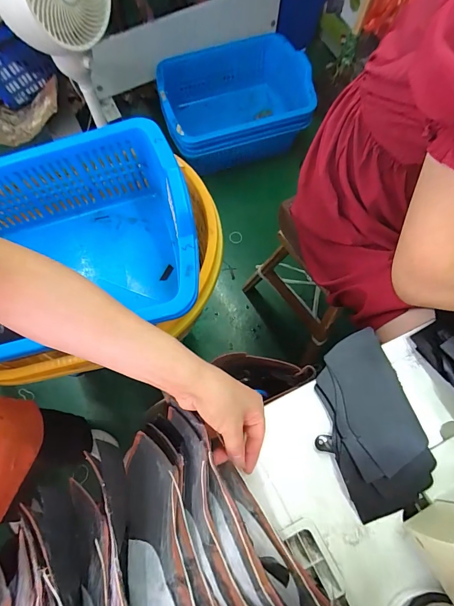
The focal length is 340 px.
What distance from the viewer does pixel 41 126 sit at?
1160mm

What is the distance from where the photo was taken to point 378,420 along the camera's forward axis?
0.40m

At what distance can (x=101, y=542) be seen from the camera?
0.972ft

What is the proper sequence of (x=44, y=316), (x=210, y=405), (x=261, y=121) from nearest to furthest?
(x=44, y=316), (x=210, y=405), (x=261, y=121)

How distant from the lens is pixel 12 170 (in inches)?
26.92

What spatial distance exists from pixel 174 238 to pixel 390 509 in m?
0.61

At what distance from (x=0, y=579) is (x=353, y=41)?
183.6cm

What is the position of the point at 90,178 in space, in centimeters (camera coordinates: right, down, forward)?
(-30.6, -27.2, 75.0)

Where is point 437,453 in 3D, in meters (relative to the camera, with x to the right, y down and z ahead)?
(0.243, 0.177, 0.403)

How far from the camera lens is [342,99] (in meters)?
0.58

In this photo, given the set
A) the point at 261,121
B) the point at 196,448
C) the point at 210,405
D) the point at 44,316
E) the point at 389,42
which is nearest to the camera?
the point at 44,316

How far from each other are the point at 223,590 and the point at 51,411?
2.500 feet

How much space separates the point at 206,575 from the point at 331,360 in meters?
0.27

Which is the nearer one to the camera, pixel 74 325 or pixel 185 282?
pixel 74 325

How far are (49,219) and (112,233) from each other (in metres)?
0.16

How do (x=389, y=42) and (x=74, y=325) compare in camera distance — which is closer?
(x=74, y=325)

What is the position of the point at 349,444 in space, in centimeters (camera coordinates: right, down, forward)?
(13.8, 16.3, 38.8)

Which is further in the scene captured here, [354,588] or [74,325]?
[354,588]

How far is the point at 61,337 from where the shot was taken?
0.30 m

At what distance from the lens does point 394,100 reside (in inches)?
19.03

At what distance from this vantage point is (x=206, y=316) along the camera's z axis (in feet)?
4.08

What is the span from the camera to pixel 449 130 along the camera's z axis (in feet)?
1.17

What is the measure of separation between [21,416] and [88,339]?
0.55 m
